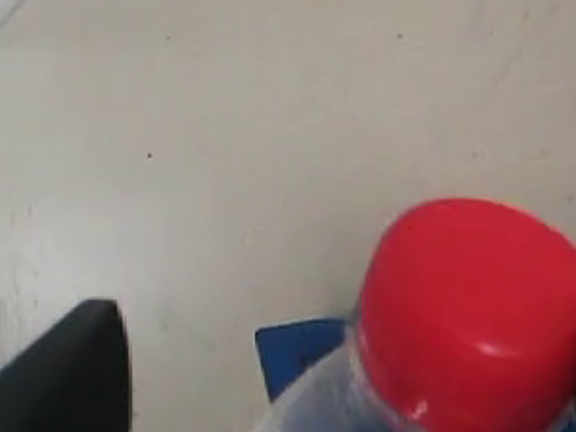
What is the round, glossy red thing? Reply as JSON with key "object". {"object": "cap"}
What's the camera depth reading for the red cap @ (479, 312) (centimetres)? 10.7
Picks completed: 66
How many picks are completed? 66 picks
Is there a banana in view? No, there isn't.
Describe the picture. A clear container with a red cap is seen close up over a pale, speckled surface, with a blue item partly behind it and a dark shape at the lower left.
Let me know how far beyond the spot at pixel (39, 201) the spot at pixel (4, 96) sits along the viewing direction. Report lengths in centimetres. 11.4
From this vantage point, how far off is the spot at pixel (213, 98) (centimetres)? 37.4
